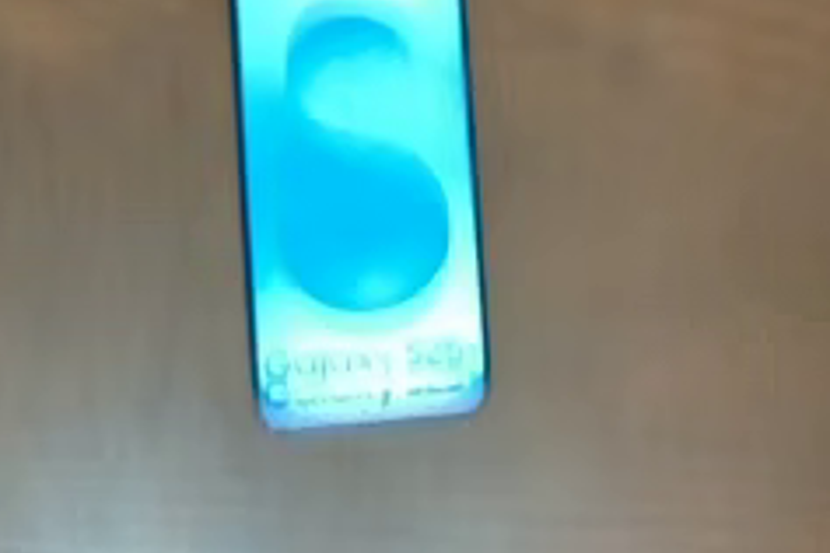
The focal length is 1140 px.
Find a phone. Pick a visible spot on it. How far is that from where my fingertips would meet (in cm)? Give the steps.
Where the fingertips would meet: at (410, 537), depth ≈ 9.5 cm
Phone: at (362, 225), depth ≈ 35.9 cm
Forward = object depth − fingertip depth = 35.9 − 9.5 = 26.4 cm
Right of the fingertips ≈ -1.8 cm
Down from the fingertips ≈ -0.5 cm
Total distance = √(forward² + right² + down²) = √(26.4² + (-1.8)² + (-0.5)²) = 26.5 cm
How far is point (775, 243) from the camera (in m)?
0.391
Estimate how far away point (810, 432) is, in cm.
38.8
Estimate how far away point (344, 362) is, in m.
0.356
